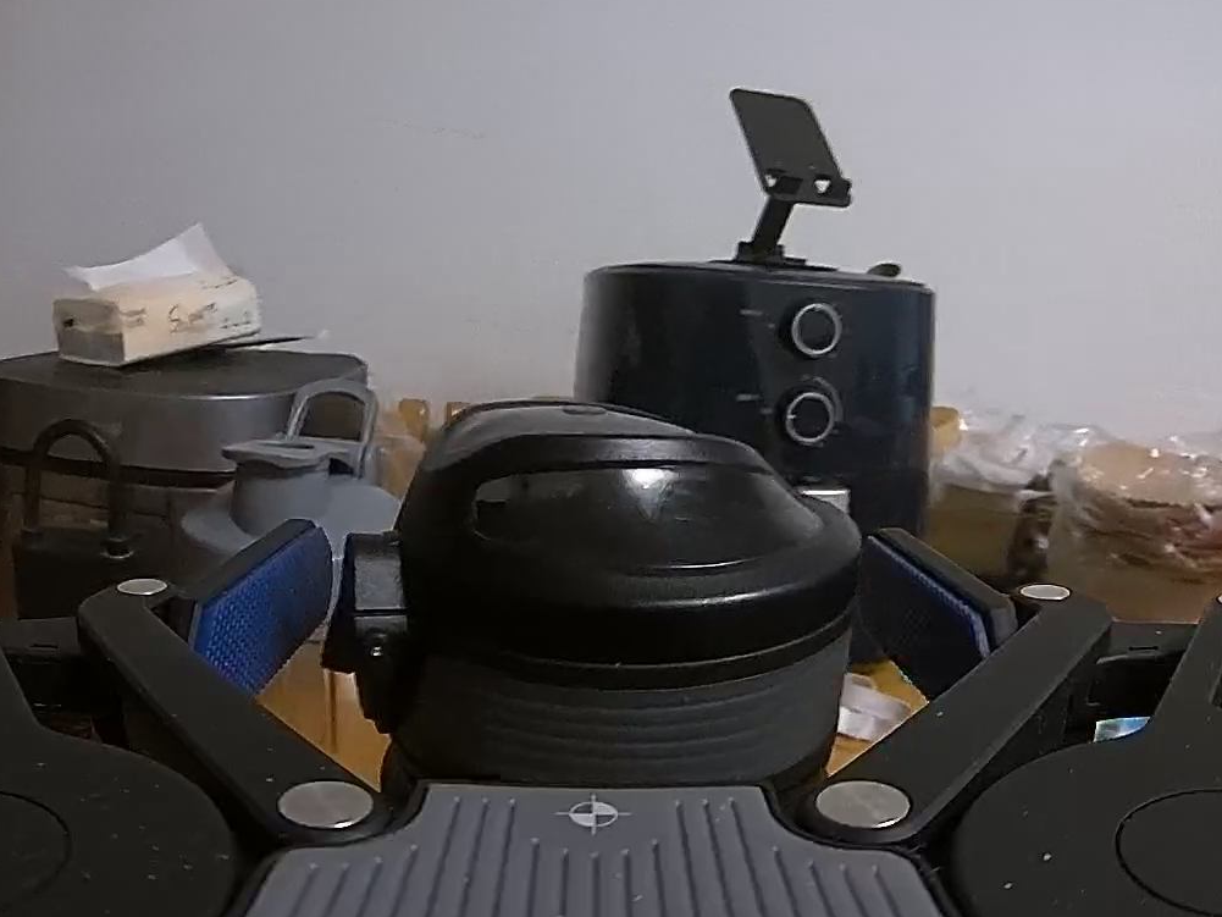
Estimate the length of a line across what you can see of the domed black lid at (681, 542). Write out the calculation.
Actual span: about 6.1 cm
Edge pixels: (400, 515), (856, 559)
Span in pixels = sqrt((856 - 400)^2 + (559 - 515)^2) = 458 px
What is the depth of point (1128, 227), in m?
1.094
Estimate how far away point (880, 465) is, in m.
0.605
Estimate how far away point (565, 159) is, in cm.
100.4
